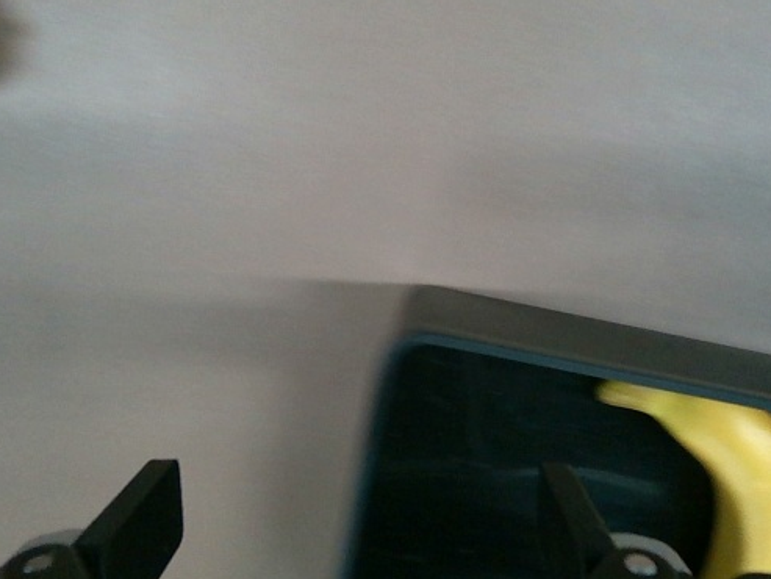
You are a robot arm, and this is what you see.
### State whether the banana located at (765, 529) appears left or right of the gripper. Tell me briefly.
Pretty sure it's right.

### How much reach is still needed along the approach axis to get level with the banana located at (765, 529), in mm? Tell me briefly.
I'd say 109 mm.

### From the wrist camera's point of view, how high or low is the banana located at (765, 529) relative to the gripper's aim, in mm? Tell me briefly.
Go 70 mm down.

